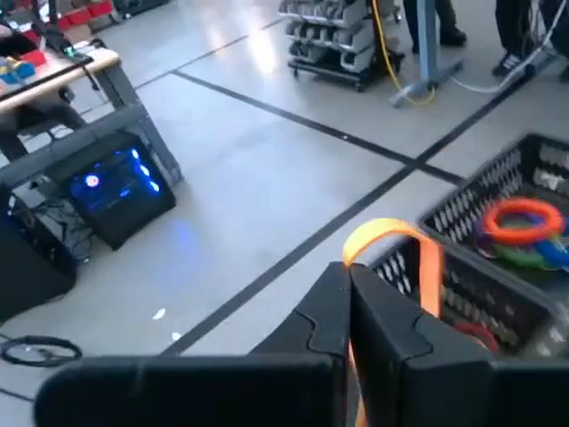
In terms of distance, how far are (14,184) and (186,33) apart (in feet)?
12.83

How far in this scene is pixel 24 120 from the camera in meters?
2.40

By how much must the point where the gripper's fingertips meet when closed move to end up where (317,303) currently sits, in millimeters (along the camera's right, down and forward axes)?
(-12, -2, -30)

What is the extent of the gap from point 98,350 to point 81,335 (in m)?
0.17

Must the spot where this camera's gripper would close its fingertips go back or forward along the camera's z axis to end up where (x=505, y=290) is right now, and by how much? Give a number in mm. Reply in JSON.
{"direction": "forward", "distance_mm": 119}

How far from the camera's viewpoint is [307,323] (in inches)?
2.75

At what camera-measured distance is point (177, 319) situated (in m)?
1.70

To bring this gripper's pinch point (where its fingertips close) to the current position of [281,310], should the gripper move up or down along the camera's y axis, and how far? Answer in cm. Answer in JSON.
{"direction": "down", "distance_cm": 37.4}

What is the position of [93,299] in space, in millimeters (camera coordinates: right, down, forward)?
(-948, 429, 1975)

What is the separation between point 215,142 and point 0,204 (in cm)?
142.0

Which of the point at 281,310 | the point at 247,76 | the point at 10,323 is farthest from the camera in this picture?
the point at 247,76

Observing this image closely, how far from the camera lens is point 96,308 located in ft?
6.27

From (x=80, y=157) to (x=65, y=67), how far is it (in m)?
0.50

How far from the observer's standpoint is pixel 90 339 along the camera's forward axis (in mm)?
1764

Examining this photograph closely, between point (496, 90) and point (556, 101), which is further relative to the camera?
point (496, 90)

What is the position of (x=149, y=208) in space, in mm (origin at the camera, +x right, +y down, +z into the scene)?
(-795, -31, 2352)

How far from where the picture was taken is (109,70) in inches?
86.69

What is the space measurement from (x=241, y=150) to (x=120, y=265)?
43.39 inches

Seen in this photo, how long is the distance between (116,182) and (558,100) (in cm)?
255.2

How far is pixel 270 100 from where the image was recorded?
3.24m

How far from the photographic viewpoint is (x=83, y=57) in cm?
222.1

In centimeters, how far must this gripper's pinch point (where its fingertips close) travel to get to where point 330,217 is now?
181.0

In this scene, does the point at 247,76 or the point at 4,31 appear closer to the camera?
the point at 4,31

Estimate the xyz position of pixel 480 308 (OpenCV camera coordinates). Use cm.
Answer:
(13.6, 6.6, 25.5)

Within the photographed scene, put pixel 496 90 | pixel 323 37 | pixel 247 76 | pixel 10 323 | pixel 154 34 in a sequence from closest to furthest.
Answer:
pixel 10 323
pixel 496 90
pixel 323 37
pixel 247 76
pixel 154 34

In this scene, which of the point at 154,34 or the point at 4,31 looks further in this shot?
the point at 154,34

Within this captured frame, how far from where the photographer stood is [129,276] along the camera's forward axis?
2.03m
